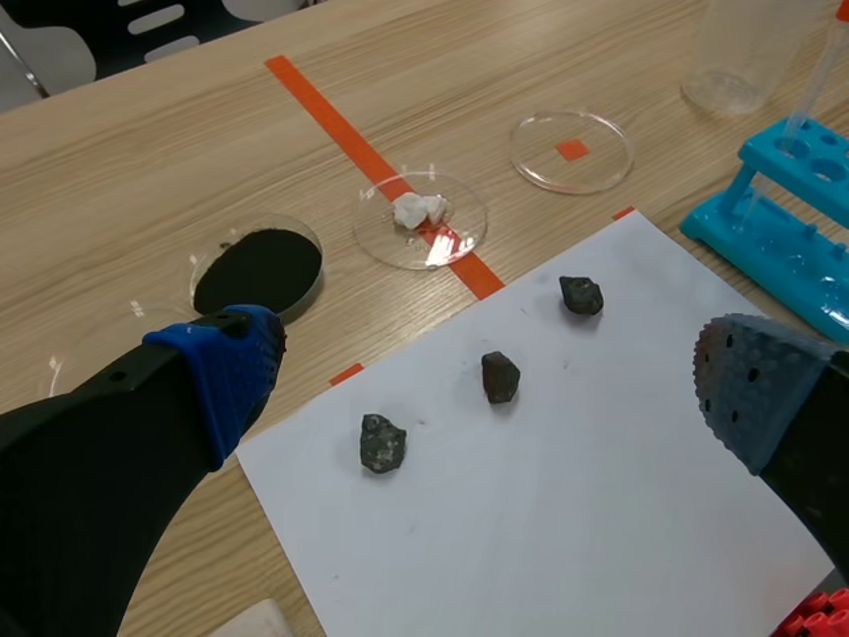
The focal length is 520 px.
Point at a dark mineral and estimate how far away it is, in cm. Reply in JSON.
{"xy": [381, 438], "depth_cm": 25.3}
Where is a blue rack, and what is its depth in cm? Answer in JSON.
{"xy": [803, 268], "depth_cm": 31.1}
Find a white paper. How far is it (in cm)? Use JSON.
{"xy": [585, 510], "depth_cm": 25.1}
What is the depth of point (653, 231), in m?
0.347
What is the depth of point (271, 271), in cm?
33.0
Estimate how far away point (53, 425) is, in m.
0.061
